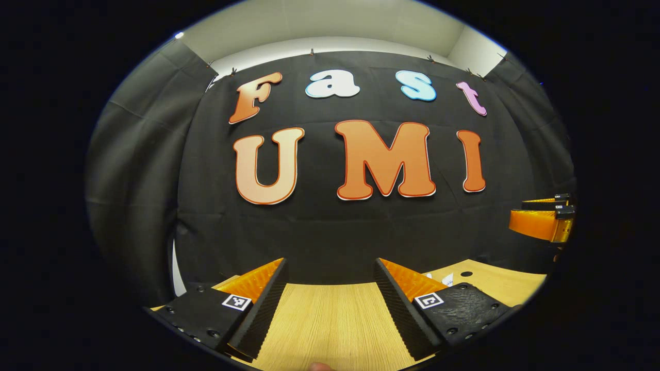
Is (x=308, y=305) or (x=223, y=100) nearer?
(x=308, y=305)

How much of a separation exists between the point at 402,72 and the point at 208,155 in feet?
3.664

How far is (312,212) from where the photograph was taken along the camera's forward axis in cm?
57.7

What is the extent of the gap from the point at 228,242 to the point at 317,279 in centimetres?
42.6

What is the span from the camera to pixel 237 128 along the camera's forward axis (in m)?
0.637

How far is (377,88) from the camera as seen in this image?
1.921 ft

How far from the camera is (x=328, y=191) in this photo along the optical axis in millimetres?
575

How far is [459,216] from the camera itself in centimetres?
52.2

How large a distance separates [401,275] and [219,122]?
96.2 cm

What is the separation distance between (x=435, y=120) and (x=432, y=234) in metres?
0.564

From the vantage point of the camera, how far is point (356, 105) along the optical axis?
58.8 centimetres

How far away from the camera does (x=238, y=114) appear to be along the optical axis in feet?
2.115

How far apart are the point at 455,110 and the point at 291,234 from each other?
1.015 meters

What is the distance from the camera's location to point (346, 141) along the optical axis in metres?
0.576

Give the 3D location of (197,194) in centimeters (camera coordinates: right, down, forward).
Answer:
(-66.0, 2.8, 63.0)

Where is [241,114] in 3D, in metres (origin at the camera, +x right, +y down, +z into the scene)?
(-0.430, -0.416, 0.643)

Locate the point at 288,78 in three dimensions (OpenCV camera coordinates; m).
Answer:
(-0.206, -0.643, 0.635)

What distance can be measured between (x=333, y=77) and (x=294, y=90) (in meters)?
0.205

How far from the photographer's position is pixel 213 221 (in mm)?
610
